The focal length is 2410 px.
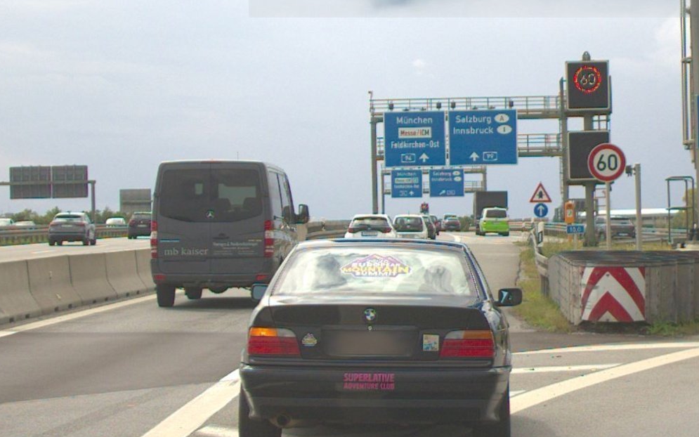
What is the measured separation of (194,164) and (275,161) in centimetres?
122

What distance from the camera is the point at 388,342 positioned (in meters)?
14.0

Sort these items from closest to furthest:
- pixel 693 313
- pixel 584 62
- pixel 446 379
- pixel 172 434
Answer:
pixel 446 379, pixel 172 434, pixel 693 313, pixel 584 62

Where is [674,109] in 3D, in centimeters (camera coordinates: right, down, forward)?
(621, -206, 4591)

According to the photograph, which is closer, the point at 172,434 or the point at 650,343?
the point at 172,434

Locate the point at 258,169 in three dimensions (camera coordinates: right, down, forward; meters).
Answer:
(-1.38, -0.73, 36.44)

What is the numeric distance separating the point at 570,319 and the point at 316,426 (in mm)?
17644

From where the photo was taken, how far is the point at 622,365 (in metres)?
24.1

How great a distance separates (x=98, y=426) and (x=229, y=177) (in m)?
19.8

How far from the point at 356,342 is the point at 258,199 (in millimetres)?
22674

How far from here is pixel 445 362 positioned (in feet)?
45.8

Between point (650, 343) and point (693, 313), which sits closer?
point (650, 343)

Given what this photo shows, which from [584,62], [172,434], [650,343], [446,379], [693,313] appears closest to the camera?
[446,379]

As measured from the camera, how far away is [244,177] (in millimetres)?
36563

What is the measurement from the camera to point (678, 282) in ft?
98.2

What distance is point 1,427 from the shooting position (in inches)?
659

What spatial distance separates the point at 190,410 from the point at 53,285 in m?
17.6

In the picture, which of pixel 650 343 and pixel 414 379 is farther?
pixel 650 343

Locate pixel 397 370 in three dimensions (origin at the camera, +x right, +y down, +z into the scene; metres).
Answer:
(0.28, 0.88, 13.92)

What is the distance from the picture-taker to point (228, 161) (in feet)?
120

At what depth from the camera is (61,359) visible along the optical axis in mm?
24789

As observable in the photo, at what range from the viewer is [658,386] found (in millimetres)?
21144

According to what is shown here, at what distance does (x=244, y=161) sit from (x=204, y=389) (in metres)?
16.4
